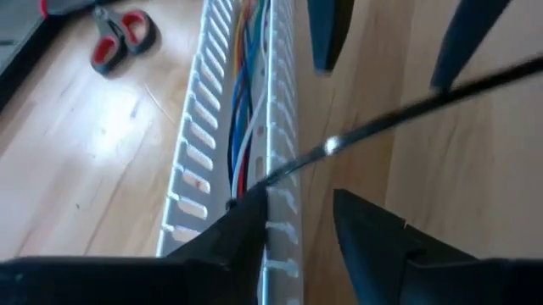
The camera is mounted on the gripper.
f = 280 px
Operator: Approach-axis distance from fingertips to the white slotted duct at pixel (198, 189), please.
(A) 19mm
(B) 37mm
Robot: (B) 37mm
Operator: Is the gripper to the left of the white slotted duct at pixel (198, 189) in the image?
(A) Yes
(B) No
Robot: (B) No
